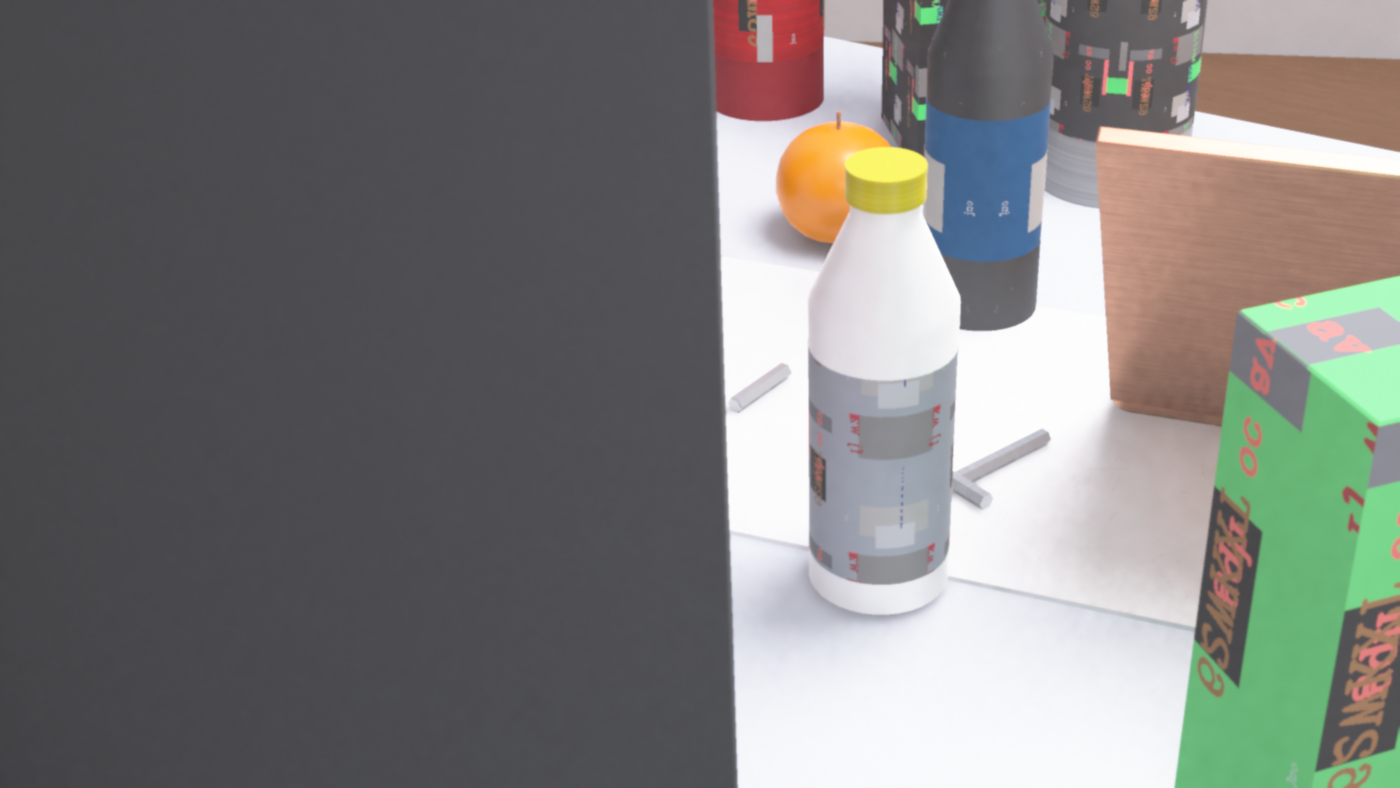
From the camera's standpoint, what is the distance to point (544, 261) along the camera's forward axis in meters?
0.41

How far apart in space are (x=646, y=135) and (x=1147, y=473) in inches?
19.74

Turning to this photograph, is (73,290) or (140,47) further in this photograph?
(73,290)

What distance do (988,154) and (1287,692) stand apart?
0.39 m

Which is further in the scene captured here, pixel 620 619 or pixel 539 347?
pixel 620 619

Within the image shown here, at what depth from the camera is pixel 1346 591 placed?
0.53 metres

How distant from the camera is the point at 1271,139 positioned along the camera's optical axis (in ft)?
3.74

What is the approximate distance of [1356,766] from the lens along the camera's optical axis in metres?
0.57

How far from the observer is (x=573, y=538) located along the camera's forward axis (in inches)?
17.56

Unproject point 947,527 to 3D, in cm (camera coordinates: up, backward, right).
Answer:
(-5.4, -75.4, 10.0)

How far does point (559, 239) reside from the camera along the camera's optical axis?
40.4 cm

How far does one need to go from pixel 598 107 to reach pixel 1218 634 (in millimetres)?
321

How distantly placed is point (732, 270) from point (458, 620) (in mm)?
568

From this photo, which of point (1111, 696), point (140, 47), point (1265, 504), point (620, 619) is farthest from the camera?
point (1111, 696)

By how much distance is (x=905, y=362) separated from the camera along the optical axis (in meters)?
0.69

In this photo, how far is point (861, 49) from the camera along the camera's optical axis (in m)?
1.29

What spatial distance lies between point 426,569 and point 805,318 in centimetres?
52.9

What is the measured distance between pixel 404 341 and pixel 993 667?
0.38m

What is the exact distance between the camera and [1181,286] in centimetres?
76.6

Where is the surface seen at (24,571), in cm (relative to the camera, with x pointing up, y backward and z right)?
(-4.5, -47.3, -17.1)

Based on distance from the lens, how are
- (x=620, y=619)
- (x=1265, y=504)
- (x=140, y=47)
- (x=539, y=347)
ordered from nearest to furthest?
(x=140, y=47) < (x=539, y=347) < (x=620, y=619) < (x=1265, y=504)

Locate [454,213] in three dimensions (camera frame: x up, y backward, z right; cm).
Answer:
(3.9, -40.4, -5.3)

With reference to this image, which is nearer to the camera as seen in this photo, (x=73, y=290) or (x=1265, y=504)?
(x=73, y=290)
